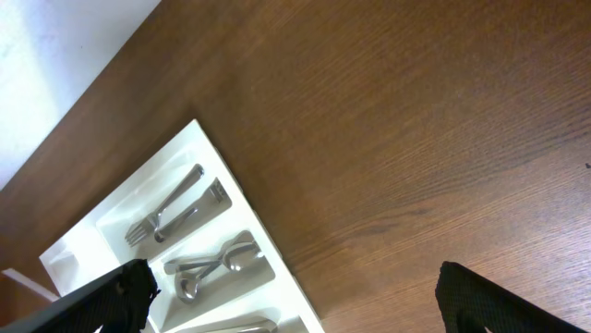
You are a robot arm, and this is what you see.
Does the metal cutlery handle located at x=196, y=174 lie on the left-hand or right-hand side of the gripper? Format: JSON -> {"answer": "left"}
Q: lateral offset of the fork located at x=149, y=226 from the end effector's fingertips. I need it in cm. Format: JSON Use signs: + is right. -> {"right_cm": -22.8}
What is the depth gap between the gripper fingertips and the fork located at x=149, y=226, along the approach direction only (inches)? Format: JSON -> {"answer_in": 12.3}
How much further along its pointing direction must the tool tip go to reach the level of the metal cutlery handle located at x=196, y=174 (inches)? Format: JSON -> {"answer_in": 12.3}
